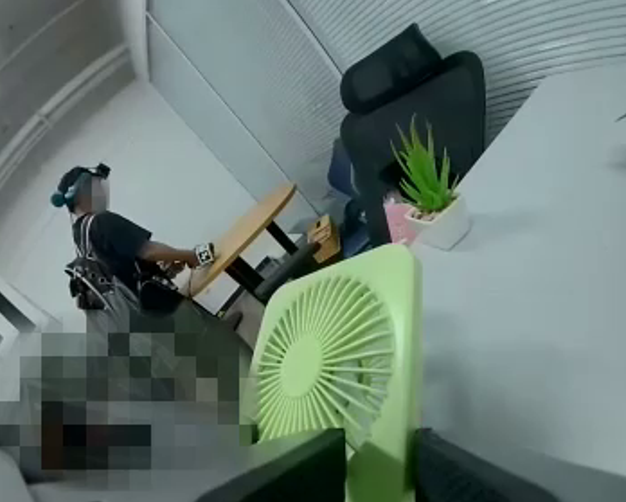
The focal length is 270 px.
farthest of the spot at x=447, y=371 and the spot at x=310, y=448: spot at x=447, y=371
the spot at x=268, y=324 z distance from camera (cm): 18
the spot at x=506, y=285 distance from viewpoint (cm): 18
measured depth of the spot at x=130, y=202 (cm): 269
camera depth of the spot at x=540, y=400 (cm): 11
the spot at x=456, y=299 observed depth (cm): 21
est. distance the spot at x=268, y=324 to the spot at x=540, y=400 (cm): 18
